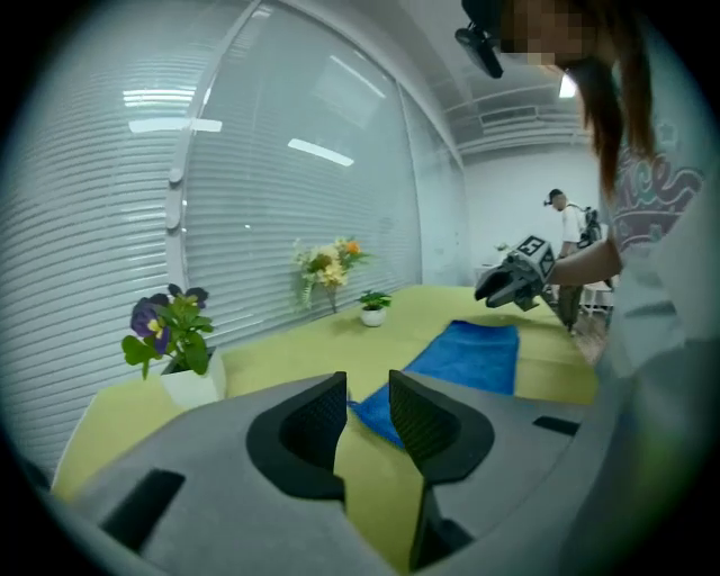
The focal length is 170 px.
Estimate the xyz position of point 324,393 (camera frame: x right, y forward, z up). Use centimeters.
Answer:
(-2.0, 7.6, -5.2)

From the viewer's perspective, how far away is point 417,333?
347mm

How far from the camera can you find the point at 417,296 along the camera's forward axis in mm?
666

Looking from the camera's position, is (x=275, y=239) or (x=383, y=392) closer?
(x=383, y=392)

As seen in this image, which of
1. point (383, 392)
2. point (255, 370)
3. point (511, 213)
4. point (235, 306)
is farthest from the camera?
point (511, 213)

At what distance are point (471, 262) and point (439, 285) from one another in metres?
1.81

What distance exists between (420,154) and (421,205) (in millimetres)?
433

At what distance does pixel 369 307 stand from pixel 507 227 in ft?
10.05

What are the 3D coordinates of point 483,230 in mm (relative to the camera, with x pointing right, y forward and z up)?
(1965, 2414, 977)

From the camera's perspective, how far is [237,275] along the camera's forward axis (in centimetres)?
34.1

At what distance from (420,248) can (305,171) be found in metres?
0.80

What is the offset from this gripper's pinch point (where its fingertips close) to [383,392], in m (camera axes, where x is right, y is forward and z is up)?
(0.015, 0.082, -0.075)

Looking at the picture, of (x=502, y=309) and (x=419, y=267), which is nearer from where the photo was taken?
(x=502, y=309)

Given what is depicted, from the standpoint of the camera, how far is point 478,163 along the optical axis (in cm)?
221.0

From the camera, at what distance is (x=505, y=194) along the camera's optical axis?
6.804ft

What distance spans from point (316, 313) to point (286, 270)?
16.0 cm

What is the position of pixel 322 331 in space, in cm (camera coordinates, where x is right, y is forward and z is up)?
(-10.3, 39.8, -10.3)

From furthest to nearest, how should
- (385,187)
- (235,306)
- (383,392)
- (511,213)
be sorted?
(511,213)
(385,187)
(235,306)
(383,392)

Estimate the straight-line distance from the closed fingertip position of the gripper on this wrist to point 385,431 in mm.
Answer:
93

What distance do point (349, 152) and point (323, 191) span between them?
0.780 ft

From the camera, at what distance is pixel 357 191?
606mm

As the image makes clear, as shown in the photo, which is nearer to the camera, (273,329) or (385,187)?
(273,329)

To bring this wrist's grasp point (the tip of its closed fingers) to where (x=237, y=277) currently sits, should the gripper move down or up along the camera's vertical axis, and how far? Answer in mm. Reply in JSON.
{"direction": "up", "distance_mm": 80}

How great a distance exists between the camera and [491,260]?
242.5cm

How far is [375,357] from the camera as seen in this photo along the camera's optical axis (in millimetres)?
278

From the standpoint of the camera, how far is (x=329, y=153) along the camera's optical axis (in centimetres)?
49.1

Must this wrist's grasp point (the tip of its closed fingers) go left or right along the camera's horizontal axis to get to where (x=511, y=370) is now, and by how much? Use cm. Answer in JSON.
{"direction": "right", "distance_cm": 20.0}
